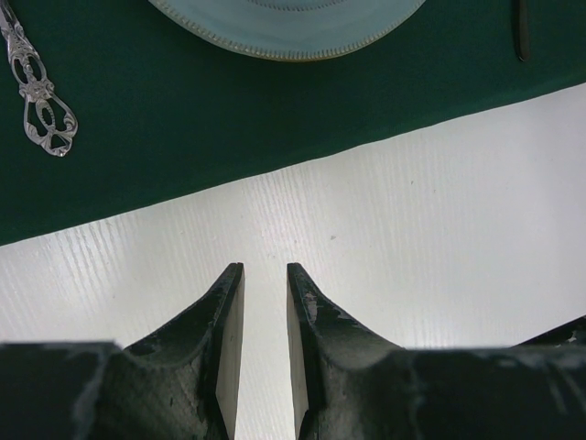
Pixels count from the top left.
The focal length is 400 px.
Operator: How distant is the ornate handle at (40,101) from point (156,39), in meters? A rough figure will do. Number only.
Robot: 0.07
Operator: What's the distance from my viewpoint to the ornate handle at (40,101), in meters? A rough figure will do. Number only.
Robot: 0.19
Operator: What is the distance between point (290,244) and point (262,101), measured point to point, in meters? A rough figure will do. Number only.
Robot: 0.09
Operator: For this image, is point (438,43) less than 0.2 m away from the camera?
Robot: No
